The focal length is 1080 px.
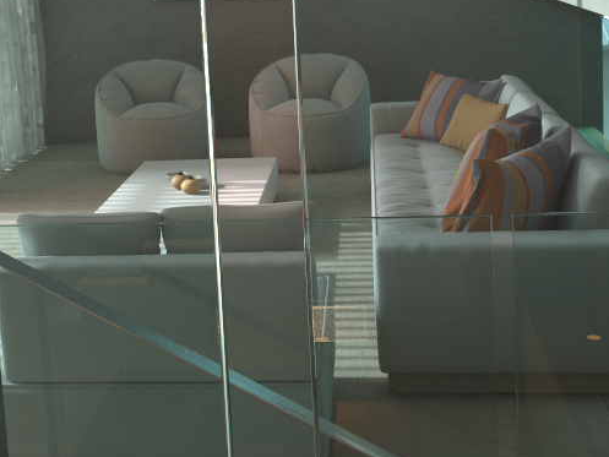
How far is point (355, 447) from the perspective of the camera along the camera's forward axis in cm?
58

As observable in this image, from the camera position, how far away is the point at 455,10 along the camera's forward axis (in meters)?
0.52

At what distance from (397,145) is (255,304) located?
230cm

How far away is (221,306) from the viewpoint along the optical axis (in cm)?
57

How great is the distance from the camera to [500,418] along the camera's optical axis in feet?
1.87

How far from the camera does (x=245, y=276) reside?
9.17ft

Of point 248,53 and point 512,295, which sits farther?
point 248,53

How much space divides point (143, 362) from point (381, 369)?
12cm

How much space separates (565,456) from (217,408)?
0.58 feet

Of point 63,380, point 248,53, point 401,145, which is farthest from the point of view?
point 248,53

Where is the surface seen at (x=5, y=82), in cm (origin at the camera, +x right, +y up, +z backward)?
(-15, 7, -54)

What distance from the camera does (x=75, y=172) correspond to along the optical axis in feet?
1.80

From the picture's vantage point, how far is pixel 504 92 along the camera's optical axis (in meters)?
0.53

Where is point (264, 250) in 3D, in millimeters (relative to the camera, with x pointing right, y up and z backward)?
(-104, -54, -2777)

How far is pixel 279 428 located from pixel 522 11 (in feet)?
8.09

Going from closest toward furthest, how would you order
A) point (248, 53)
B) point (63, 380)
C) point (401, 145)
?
point (401, 145), point (63, 380), point (248, 53)

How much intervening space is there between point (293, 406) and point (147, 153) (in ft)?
7.15

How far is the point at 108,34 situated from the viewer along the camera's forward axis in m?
0.53

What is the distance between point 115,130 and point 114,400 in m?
0.14

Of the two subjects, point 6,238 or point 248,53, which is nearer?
point 6,238

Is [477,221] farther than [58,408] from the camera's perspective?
No

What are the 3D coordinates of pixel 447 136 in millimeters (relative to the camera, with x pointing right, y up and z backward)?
(70, 45, -535)

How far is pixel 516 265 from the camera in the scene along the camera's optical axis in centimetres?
55
